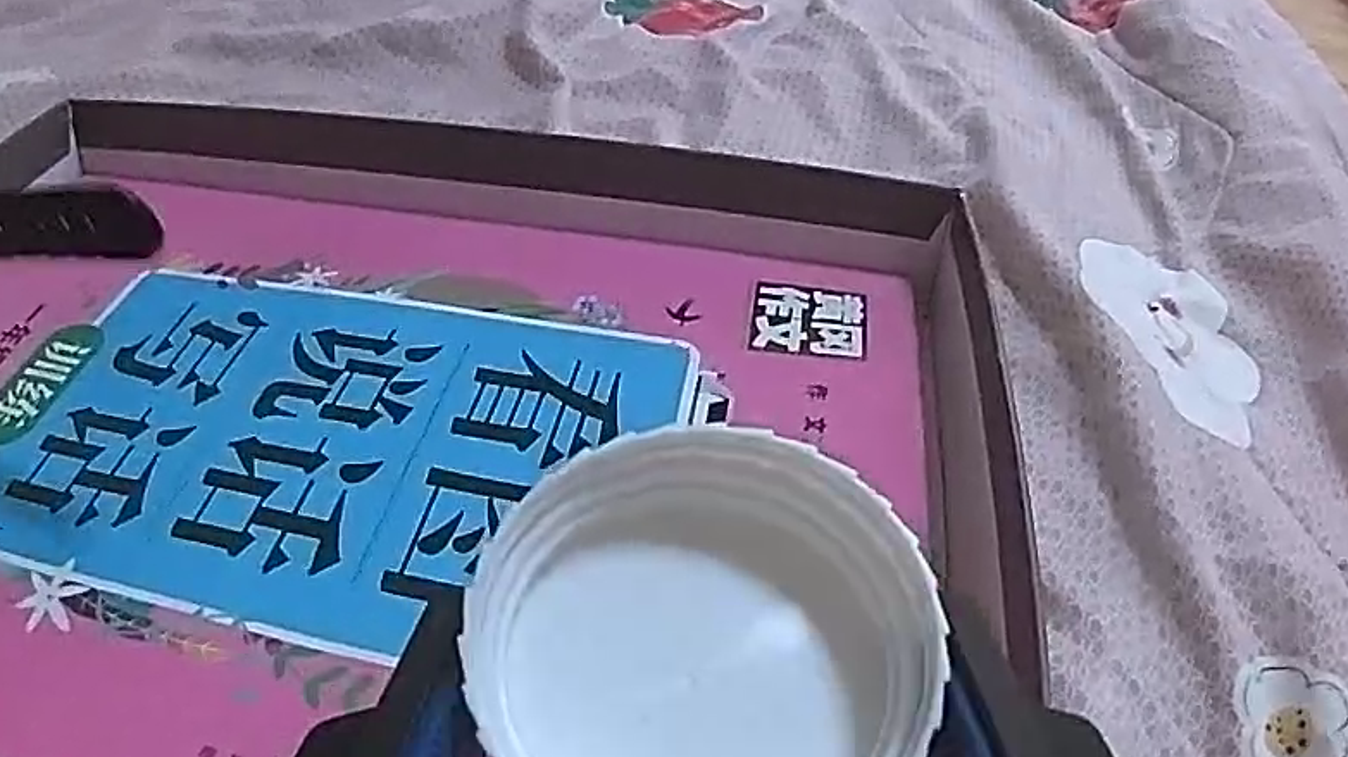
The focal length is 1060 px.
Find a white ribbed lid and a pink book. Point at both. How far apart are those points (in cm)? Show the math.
White ribbed lid: pixel (702, 663), depth ≈ 11.1 cm
Pink book: pixel (719, 283), depth ≈ 30.3 cm
Gap in the image plane ≈ 5.3 cm
Depth gap = 30.3 - 11.1 = 19.2 cm
Distance = √(gap in the image plane² + depth gap²) = √(5.3² + 19.2²) = 19.9 cm
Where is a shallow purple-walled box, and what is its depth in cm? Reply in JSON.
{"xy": [978, 318], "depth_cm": 25.8}
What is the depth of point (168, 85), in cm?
38.8
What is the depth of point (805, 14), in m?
0.485
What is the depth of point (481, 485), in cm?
23.1
